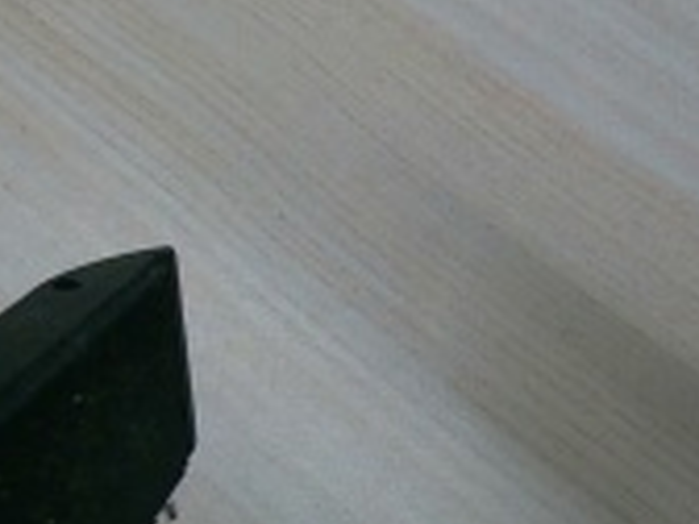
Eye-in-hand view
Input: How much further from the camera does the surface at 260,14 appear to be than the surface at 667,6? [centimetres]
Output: 2.7 centimeters
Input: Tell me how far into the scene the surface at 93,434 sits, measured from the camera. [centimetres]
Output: 8.0 centimeters
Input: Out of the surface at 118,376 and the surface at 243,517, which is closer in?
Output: the surface at 118,376
